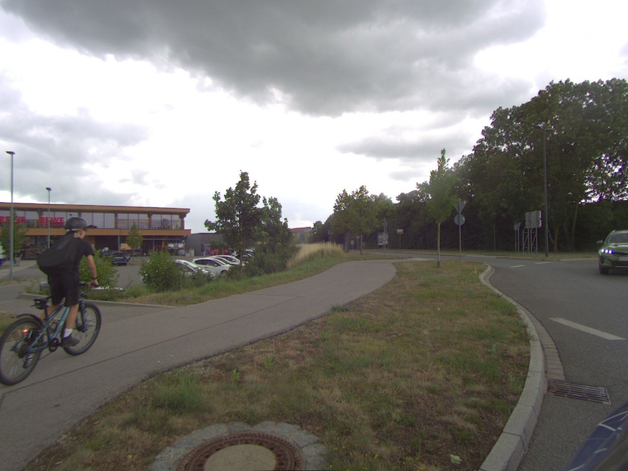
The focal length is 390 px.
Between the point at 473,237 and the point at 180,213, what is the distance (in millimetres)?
49390

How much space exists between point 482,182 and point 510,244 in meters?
7.73

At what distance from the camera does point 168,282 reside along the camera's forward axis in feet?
41.2

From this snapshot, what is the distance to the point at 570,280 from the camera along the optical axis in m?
12.1

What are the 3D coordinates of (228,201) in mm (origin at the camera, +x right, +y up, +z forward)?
(-4340, 1625, 19493)

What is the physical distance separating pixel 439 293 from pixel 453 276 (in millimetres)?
4646

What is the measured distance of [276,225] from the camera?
114ft

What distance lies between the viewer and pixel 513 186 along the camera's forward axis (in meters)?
36.2

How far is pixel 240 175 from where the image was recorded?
2083cm

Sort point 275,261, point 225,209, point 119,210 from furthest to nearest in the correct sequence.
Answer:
point 119,210 → point 275,261 → point 225,209

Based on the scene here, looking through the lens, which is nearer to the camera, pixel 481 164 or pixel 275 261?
pixel 275 261

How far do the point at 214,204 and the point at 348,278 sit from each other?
10.8 m

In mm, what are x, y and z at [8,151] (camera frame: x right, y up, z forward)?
(-20105, 5295, 24699)

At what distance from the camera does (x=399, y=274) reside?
14.5 metres

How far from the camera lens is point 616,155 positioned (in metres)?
41.3

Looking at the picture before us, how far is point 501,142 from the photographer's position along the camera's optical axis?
42482 mm

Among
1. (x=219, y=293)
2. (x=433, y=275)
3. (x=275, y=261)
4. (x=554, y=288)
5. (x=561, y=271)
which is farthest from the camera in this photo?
(x=275, y=261)

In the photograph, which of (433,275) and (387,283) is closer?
(387,283)

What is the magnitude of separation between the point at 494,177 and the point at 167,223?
5328 cm

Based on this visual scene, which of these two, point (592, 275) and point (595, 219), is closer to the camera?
point (592, 275)

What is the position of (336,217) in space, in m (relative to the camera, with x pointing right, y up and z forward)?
(2.36, 1.83, 41.63)

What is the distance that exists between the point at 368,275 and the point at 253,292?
517 centimetres

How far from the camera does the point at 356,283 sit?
38.5 feet
